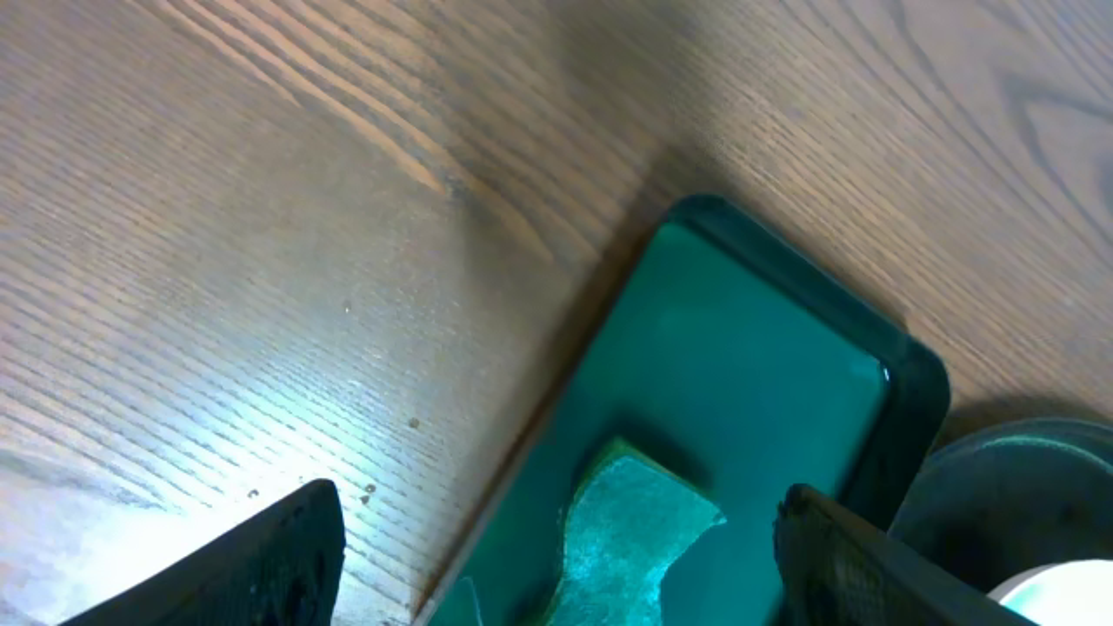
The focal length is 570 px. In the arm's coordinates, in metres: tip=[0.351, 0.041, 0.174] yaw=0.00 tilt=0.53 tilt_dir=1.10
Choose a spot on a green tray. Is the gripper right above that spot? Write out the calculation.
Green tray: pixel (748, 372)
Where the gripper would land: (457, 387)
Gap right in the image ≈ 0.157 m
Gap up in the image ≈ 0.006 m
Image right, in the arm's axes = (cos(yaw), sin(yaw)) = (cos(0.00), sin(0.00)) = (1.000, 0.000)
Image up, in the arm's axes = (-sin(yaw), cos(yaw)) = (0.000, 1.000)
Move = gap right * image right + gap up * image up = 0.157 * (1.000, 0.000) + 0.006 * (0.000, 1.000) = (0.157, 0.006) m
Goal = tip + move = (0.351, 0.041) + (0.157, 0.006) = (0.508, 0.047) m
Distance to move = sqrt(0.157^2 + 0.006^2) = 0.157 m
Lined up (within 0.02 m)? 0.157 >= 0.02, so no
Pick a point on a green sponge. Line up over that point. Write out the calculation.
Green sponge: pixel (639, 513)
Where the gripper would land: (457, 387)
Gap right in the image ≈ 0.082 m
Gap up in the image ≈ -0.057 m
Image right, in the arm's axes = (cos(yaw), sin(yaw)) = (cos(0.00), sin(0.00)) = (1.000, 0.000)
Image up, in the arm's axes = (-sin(yaw), cos(yaw)) = (0.000, 1.000)
Move = gap right * image right + gap up * image up = 0.082 * (1.000, 0.000) + (-0.057) * (0.000, 1.000) = (0.082, -0.057) m
Goal = tip + move = (0.351, 0.041) + (0.082, -0.057) = (0.433, -0.016) m
Distance to move = sqrt(0.082^2 + (-0.057)^2) = 0.100 m
Lined up already (within 0.02 m)? 0.100 >= 0.02, so no
